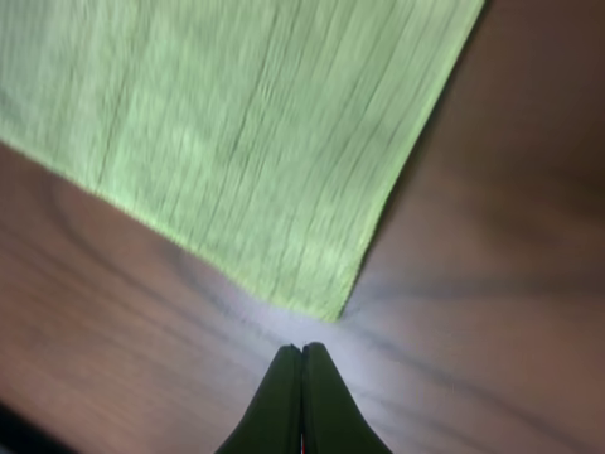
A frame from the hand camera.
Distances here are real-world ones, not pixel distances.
- point (381, 382) ↔ point (405, 269) distance: 2.0 inches.
- point (198, 355) depth estimate: 8.2 inches.
- measured depth of point (405, 269): 6.4 inches.
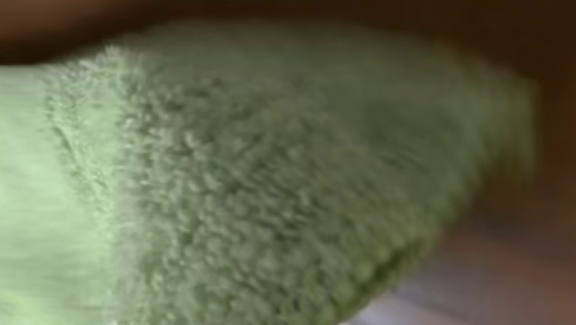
- point (496, 278) ↔ point (437, 267) distance: 0.6 inches.
- point (285, 0) depth estimate: 6.2 inches.
- measured depth of point (238, 47): 6.4 inches.
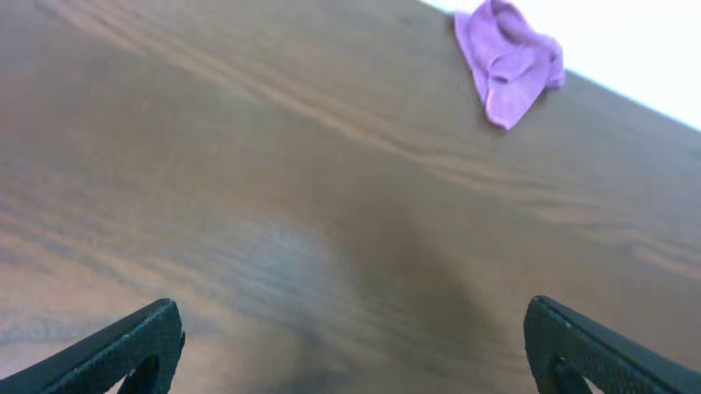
- point (233, 263) ↔ point (433, 113) distance: 10.0 inches.
- point (692, 254) depth estimate: 14.7 inches.
- measured depth of point (691, 227): 15.9 inches.
